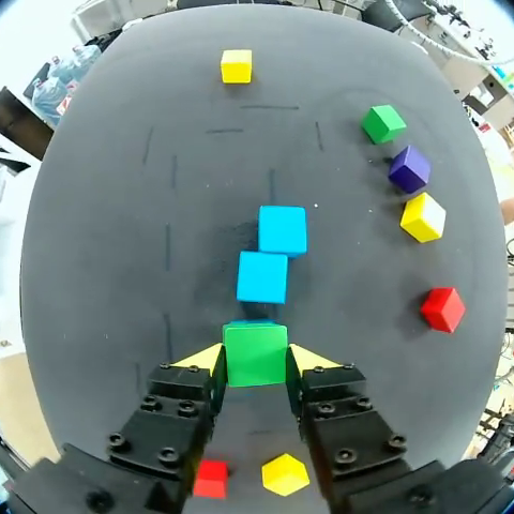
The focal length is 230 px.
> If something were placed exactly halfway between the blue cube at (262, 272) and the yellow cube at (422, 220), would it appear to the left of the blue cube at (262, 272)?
no
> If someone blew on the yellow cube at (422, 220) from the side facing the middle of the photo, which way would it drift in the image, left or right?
right
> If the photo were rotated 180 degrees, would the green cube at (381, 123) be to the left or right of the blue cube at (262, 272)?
left
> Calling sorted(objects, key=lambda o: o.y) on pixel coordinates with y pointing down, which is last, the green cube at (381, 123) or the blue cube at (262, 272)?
the blue cube
